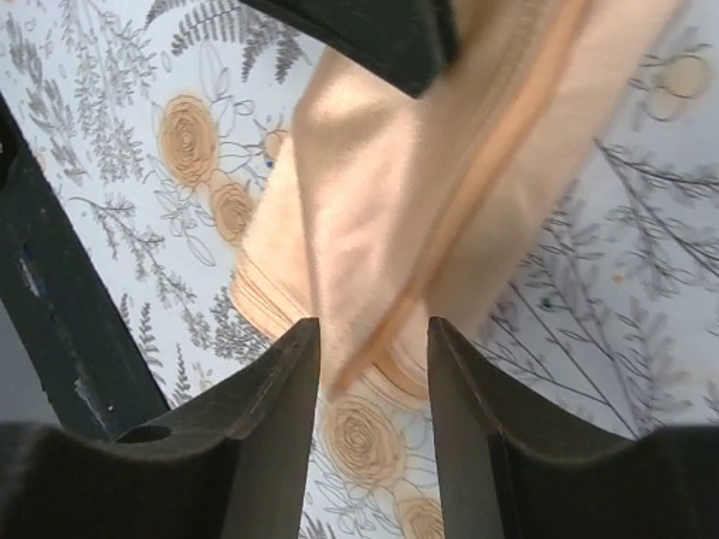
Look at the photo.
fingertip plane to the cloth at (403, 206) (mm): 43
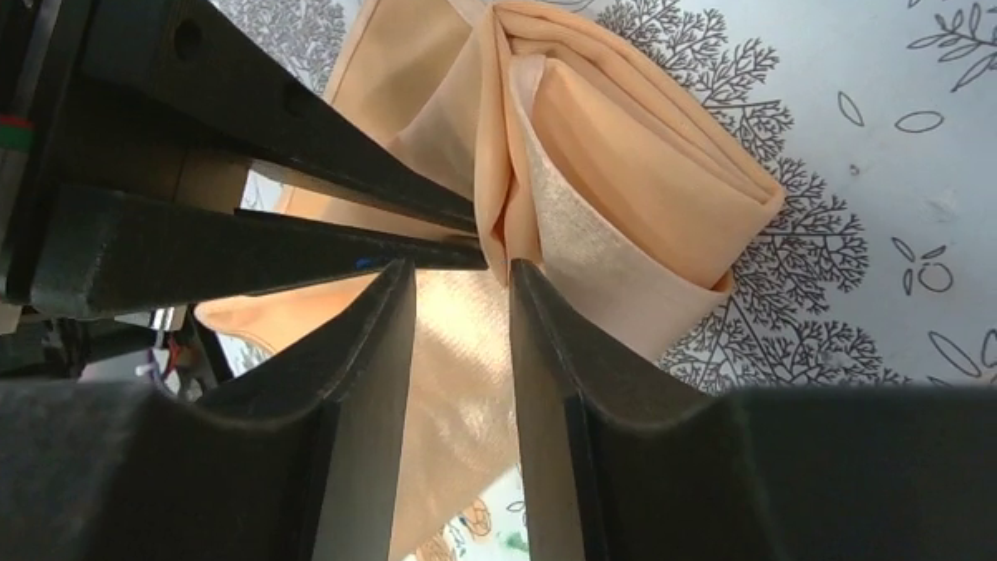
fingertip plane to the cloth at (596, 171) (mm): 15
